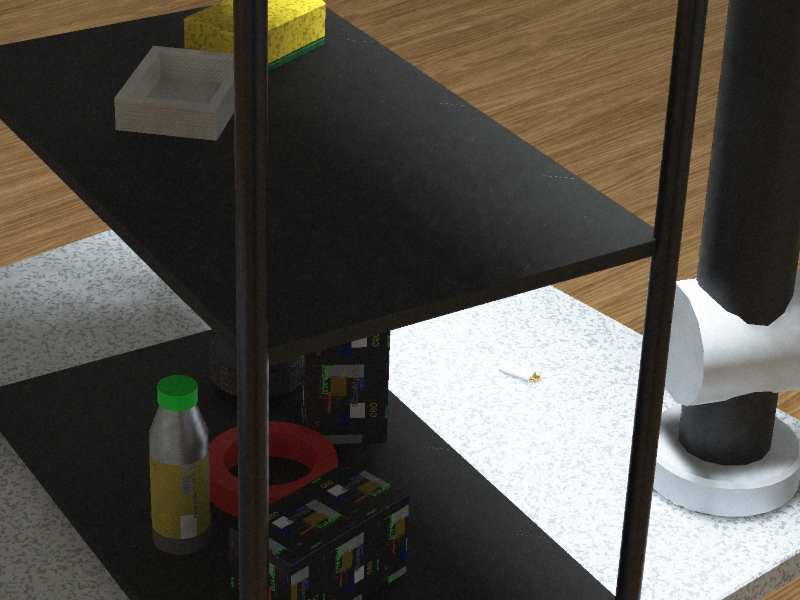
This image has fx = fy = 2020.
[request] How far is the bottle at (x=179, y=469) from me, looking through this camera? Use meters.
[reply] The camera is 1.52m from the bottle at (x=179, y=469).
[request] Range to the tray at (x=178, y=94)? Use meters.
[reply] Around 1.54m.
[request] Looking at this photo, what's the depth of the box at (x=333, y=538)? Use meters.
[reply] Depth: 1.46m.
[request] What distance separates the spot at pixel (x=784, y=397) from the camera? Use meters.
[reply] 3.06m.
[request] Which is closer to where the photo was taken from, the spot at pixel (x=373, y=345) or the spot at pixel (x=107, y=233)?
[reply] The closer one is the spot at pixel (x=373, y=345).
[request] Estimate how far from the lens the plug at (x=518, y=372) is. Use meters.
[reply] The depth is 1.82m.
